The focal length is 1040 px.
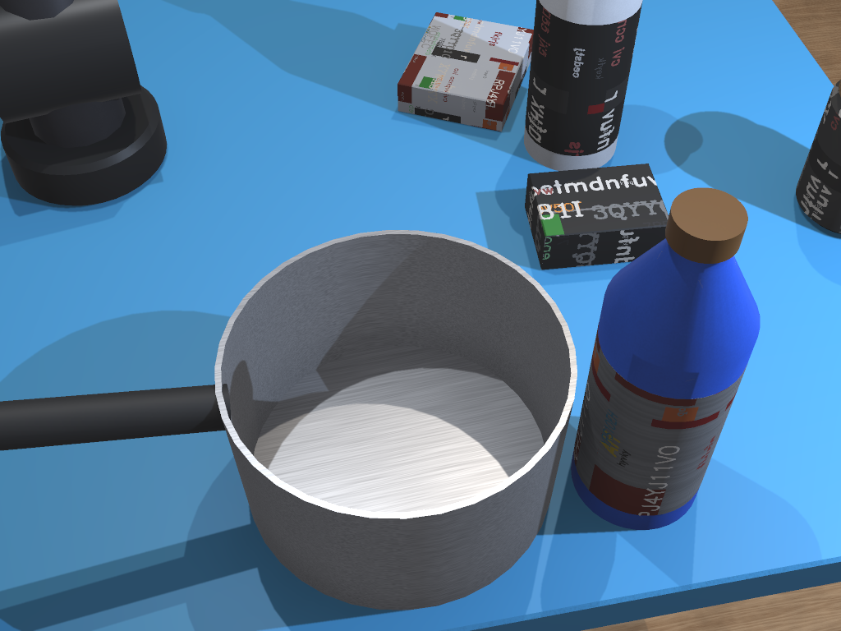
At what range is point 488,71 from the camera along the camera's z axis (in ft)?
2.443

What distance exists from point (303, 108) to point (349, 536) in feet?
1.303

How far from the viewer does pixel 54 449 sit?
570 millimetres

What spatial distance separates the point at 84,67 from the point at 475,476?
33.9 centimetres

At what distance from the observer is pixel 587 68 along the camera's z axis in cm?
64.6

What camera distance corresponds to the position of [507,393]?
0.588m

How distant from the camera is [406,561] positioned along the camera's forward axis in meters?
0.467

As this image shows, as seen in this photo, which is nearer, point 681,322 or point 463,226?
point 681,322

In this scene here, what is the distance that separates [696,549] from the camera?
53.0 cm

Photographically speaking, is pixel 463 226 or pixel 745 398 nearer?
pixel 745 398

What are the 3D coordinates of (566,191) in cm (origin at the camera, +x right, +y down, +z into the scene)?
(9.2, -7.8, 65.6)

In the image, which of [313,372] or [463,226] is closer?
[313,372]

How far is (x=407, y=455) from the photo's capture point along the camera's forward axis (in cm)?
56.2

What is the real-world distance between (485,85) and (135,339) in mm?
301

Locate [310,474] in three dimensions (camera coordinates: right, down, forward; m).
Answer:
(-0.059, 0.085, 0.554)

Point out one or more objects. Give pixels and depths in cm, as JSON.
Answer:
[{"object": "pot", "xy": [371, 414], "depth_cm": 57.9}, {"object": "box", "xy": [466, 71], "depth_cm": 74.4}]

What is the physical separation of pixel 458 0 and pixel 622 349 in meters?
0.487

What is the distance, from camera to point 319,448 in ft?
1.854
